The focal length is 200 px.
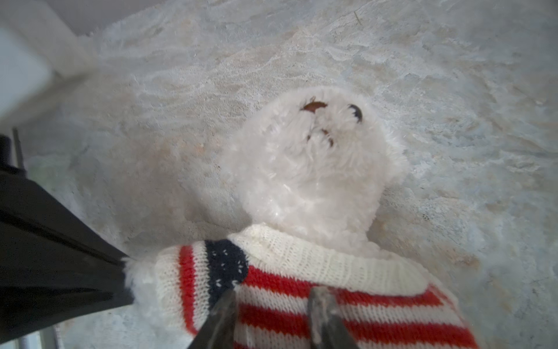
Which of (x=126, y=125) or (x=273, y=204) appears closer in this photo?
(x=273, y=204)

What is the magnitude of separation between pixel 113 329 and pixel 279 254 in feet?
0.563

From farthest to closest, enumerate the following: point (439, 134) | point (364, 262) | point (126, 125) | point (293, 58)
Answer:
point (293, 58) > point (126, 125) > point (439, 134) > point (364, 262)

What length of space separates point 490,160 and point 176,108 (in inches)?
14.37

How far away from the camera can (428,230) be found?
0.183 meters

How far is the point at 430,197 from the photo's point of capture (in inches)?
7.66

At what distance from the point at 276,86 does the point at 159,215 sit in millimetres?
205

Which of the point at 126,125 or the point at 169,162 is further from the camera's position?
the point at 126,125

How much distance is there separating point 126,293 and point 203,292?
0.152 feet

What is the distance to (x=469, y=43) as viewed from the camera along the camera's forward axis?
276 millimetres

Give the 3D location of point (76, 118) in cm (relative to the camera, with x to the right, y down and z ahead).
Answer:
(-25.6, -8.7, 26.2)

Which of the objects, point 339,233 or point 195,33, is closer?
point 339,233

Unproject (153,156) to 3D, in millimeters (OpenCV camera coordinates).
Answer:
(-137, -35, 232)

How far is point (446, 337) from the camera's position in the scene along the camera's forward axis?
8.2 cm

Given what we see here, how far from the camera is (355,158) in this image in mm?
112

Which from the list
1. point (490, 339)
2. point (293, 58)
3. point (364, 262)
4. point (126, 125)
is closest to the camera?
point (364, 262)

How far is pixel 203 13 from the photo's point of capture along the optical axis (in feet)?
1.115

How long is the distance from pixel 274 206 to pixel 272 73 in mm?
224

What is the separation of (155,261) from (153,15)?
1.403 feet

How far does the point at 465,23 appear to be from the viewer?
0.292 metres

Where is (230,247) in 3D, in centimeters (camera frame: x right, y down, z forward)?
(-2.2, 3.1, 11.0)

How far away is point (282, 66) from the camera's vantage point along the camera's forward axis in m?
0.279

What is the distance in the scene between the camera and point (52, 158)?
0.239 m
